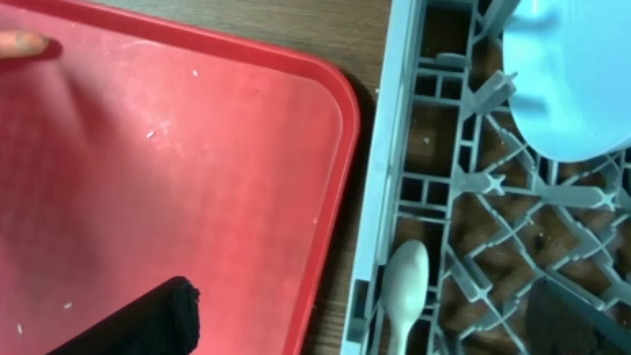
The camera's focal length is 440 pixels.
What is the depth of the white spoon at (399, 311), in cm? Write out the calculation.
Physical size ≈ 2.4 cm
Edge pixels: (384, 309), (420, 314)
Apparent size = √((420 − 384)² + (314 − 309)²) = 36 px
Distance = focal length × physical size / apparent size = 440 × 2.4 / 36 = 29.3 cm
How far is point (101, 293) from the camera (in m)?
0.322
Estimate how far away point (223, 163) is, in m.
0.324
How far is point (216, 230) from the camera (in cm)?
31.9
